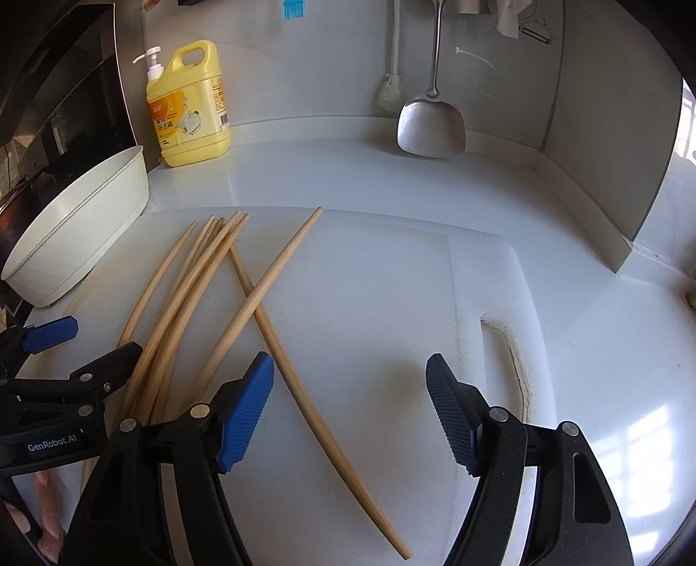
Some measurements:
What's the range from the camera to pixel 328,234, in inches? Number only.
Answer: 7.5
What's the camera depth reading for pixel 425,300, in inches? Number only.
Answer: 6.0
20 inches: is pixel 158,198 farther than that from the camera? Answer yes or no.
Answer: No.
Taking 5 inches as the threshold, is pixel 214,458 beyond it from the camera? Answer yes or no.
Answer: No.
